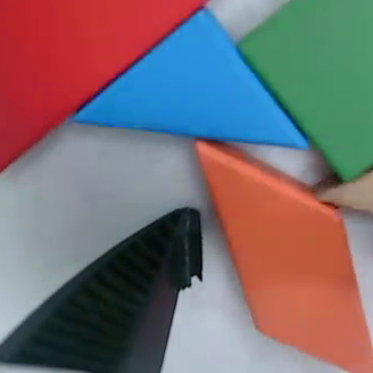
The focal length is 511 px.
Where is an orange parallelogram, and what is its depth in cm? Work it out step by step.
Position in the image: (293, 265)
Edges: (239, 278), (347, 242)
Apparent size = √((347 − 239)² + (278 − 242)²) = 114 px
True size ≈ 2.4 cm
Depth = focal length × true size / apparent size = 511 × 2.4 / 114 = 10.8 cm
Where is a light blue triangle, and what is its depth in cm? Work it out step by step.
Position in the image: (193, 91)
Edges: (189, 135), (205, 9)
Apparent size = √((205 − 189)² + (135 − 9)²) = 127 px
True size ≈ 2.3 cm
Depth = focal length × true size / apparent size = 511 × 2.3 / 127 = 9.3 cm
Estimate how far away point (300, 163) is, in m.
0.104
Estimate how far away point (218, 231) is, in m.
0.113
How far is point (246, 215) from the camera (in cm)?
10.1
